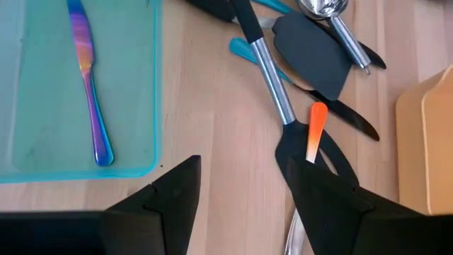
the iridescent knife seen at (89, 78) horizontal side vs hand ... left
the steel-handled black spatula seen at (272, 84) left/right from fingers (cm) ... right: 4
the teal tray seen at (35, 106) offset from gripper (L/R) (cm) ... left: 24
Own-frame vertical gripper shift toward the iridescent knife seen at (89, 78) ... up
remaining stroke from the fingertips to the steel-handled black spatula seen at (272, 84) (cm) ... 17
